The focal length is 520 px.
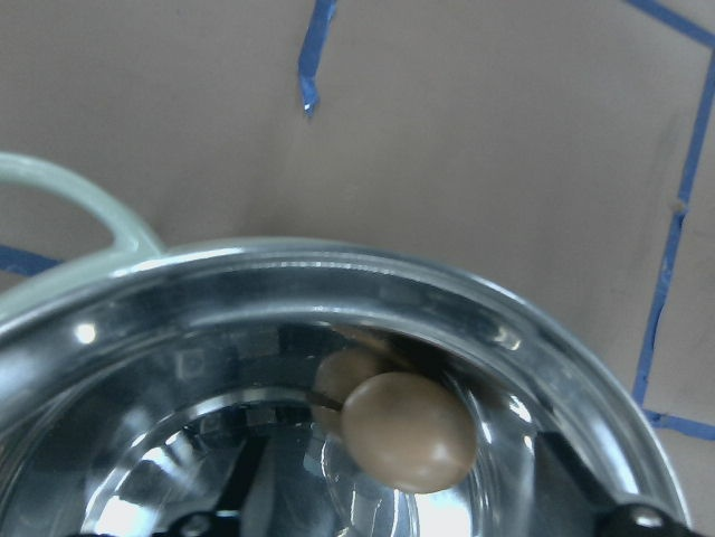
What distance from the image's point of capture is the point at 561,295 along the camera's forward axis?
0.294m

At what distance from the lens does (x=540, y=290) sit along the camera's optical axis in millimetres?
290

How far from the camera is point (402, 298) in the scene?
0.135 metres

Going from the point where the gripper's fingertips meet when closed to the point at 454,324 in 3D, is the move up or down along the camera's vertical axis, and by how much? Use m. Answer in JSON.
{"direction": "up", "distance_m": 0.042}

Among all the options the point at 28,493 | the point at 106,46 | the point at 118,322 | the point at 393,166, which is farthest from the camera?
the point at 393,166

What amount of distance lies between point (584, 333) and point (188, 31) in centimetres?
26.1

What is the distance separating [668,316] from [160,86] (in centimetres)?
31.1

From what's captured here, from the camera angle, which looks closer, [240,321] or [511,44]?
[240,321]

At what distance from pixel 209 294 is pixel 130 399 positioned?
9.0 centimetres

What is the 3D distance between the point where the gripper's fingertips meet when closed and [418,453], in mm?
27

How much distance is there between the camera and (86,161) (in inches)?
8.70

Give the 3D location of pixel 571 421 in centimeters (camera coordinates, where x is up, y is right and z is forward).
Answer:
(-4.5, 6.2, 15.3)

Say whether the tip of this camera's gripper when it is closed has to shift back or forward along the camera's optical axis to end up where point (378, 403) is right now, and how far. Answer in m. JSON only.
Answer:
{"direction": "forward", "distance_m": 0.027}

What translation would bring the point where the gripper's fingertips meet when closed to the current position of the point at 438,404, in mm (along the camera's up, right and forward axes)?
(9, 16, 29)

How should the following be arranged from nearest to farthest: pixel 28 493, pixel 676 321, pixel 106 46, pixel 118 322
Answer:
pixel 118 322
pixel 28 493
pixel 106 46
pixel 676 321

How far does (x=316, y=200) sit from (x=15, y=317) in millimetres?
160

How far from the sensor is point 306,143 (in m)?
0.249

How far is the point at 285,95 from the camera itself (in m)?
0.246

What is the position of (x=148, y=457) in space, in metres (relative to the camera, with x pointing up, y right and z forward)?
(-0.069, -0.079, 0.192)

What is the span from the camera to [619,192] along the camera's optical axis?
1.000 feet

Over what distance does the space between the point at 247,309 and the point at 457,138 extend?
0.186 metres

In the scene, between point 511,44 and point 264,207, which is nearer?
point 264,207

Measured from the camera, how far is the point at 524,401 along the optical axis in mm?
158

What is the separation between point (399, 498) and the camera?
0.731 ft

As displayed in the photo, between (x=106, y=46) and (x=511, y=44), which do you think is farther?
(x=511, y=44)

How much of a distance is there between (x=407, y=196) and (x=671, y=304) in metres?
0.186

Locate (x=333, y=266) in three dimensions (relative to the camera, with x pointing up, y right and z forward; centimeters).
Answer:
(0.1, -0.6, 12.4)
